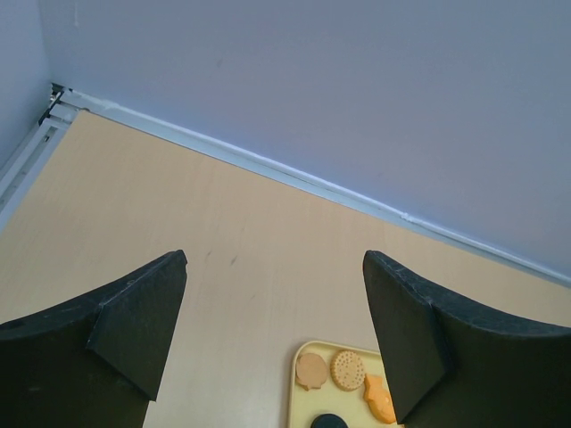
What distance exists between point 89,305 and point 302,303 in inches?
16.05

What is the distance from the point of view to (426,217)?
676 mm

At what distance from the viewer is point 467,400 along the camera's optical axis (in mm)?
69

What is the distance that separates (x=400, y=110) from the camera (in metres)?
0.48

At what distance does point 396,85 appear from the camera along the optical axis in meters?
0.45

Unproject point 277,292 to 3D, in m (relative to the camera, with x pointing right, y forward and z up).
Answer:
(-0.015, 0.469, -0.099)

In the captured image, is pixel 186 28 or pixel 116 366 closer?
pixel 116 366

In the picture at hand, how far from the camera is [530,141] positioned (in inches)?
19.81

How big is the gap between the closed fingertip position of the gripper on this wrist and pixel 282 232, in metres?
0.37

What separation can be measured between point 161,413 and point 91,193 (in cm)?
26.9

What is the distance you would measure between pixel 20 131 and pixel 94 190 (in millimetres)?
131

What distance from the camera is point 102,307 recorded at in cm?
8.6

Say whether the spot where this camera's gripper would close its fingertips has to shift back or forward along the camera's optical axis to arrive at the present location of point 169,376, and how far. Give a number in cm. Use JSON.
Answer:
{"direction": "forward", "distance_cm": 21.9}

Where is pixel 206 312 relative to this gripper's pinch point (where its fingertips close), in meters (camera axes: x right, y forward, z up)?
(-0.092, 0.268, -0.096)

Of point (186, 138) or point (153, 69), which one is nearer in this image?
point (153, 69)

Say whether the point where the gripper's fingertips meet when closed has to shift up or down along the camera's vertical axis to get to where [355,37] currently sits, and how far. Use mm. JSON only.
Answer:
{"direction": "up", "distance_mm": 230}

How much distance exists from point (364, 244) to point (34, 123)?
0.52m

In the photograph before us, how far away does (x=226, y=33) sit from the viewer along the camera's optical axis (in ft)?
1.38

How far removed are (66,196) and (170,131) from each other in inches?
7.26

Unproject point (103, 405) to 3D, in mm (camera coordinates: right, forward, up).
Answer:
(-45, 85, -46)

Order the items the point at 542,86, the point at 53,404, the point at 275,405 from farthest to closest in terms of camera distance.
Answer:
the point at 542,86 > the point at 275,405 > the point at 53,404

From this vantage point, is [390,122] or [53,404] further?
[390,122]

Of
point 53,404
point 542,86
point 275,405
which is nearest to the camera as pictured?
point 53,404

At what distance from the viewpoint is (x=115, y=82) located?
0.49m

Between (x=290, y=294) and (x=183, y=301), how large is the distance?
14.3cm

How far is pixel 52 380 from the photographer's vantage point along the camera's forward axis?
0.07 m

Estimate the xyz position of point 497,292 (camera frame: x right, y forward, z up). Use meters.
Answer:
(0.401, 0.663, -0.140)
